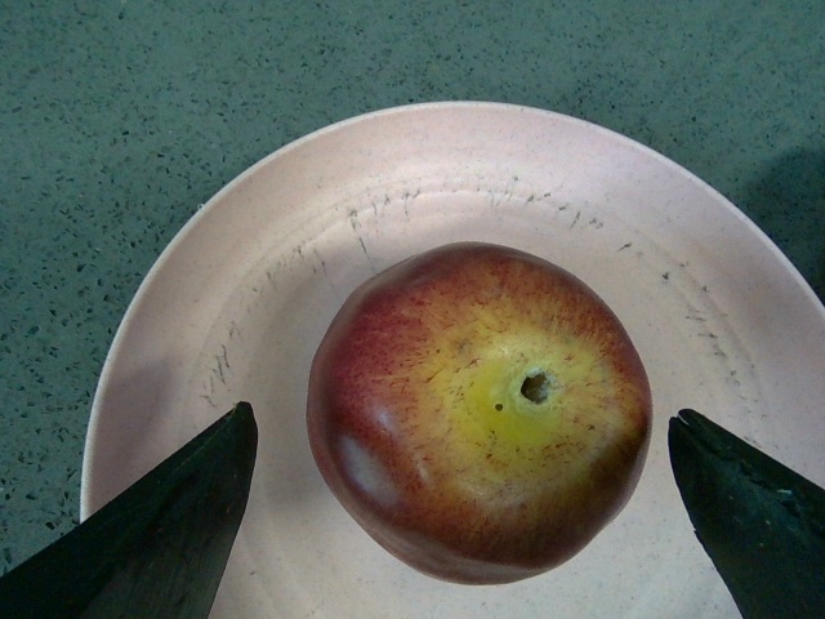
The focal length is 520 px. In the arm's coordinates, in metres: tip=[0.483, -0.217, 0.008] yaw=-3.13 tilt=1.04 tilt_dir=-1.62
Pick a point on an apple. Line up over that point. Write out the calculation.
Apple: at (480, 392)
Spot straight below the gripper: (456, 425)
Error right in the picture ≈ 0.002 m
Error up in the picture ≈ 0.003 m
Picture right, in the arm's axes = (cos(yaw), sin(yaw)) = (cos(-3.13), sin(-3.13)) = (-1.000, -0.012)
Picture up, in the arm's axes = (-sin(yaw), cos(yaw)) = (0.012, -1.000)
Move = error right × picture right + error up × picture up = 0.002 × (-1.000, -0.012) + 0.003 × (0.012, -1.000) = (-0.002, -0.003) m
Target = tip + move = (0.483, -0.217) + (-0.002, -0.003) = (0.481, -0.220) m
Distance to move = √((-0.002)² + (-0.003)²) = 0.004 m
Lined up already (within 0.02 m)? 0.004 < 0.02, so yes
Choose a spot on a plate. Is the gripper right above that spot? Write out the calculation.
Plate: at (227, 319)
Spot straight below the gripper: (456, 425)
Error right in the picture ≈ -0.061 m
Error up in the picture ≈ 0.046 m
Picture right, in the arm's axes = (cos(yaw), sin(yaw)) = (cos(-3.13), sin(-3.13)) = (-1.000, -0.012)
Picture up, in the arm's axes = (-sin(yaw), cos(yaw)) = (0.012, -1.000)
Move = error right × picture right + error up × picture up = -0.061 × (-1.000, -0.012) + 0.046 × (0.012, -1.000) = (0.062, -0.045) m
Target = tip + move = (0.483, -0.217) + (0.062, -0.045) = (0.545, -0.262) m
Distance to move = √(0.062² + (-0.045)²) = 0.077 m
Lined up (within 0.02 m)? 0.077 ≥ 0.02, so no
